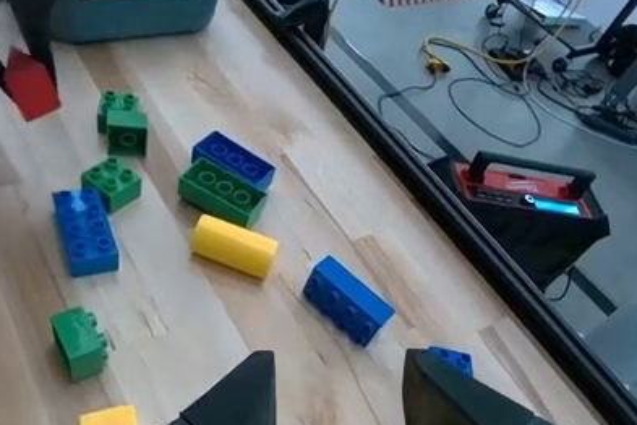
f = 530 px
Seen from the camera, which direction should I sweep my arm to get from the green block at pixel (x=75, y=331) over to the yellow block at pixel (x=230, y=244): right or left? right
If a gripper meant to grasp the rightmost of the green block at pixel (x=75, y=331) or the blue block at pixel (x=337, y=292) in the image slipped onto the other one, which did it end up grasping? the green block
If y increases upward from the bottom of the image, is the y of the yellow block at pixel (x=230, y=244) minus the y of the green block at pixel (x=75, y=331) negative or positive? positive
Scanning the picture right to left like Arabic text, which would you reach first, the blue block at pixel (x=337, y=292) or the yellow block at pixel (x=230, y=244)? the blue block
